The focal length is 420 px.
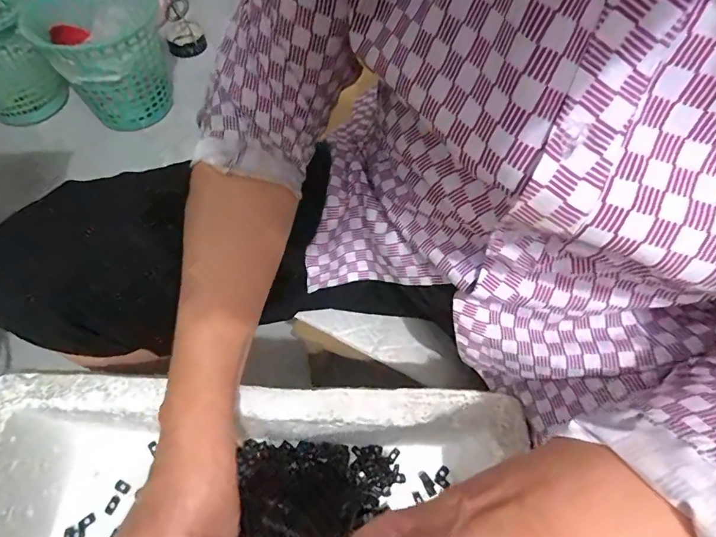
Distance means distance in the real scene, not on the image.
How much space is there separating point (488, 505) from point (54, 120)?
45.73 inches

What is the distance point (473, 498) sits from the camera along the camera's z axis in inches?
8.82

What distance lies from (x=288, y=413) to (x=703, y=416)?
254 mm

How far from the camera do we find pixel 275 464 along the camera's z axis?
0.412 meters

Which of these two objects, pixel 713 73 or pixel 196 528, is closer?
pixel 713 73

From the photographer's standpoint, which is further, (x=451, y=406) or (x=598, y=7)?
(x=451, y=406)

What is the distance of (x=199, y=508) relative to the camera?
0.235m

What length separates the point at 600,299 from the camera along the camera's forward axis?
10.97 inches

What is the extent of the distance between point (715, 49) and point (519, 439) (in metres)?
0.268

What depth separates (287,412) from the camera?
0.334 m

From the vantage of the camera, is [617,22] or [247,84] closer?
[617,22]

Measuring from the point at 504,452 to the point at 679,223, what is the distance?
21.6 centimetres

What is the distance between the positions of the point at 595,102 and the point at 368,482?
374 mm

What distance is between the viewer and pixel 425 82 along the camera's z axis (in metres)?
0.205

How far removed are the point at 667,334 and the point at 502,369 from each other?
4.35 inches

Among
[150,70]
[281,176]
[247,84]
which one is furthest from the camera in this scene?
[150,70]

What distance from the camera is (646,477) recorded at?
214mm

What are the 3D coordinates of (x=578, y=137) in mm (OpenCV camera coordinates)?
(85, -52, 171)

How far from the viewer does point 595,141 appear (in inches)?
6.75

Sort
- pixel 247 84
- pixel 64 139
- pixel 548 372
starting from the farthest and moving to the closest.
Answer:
1. pixel 64 139
2. pixel 548 372
3. pixel 247 84

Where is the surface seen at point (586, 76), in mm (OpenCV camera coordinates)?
(85, -73, 164)

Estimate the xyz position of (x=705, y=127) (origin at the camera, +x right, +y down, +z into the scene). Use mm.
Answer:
(132, -55, 172)

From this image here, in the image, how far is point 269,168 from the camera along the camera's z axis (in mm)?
284
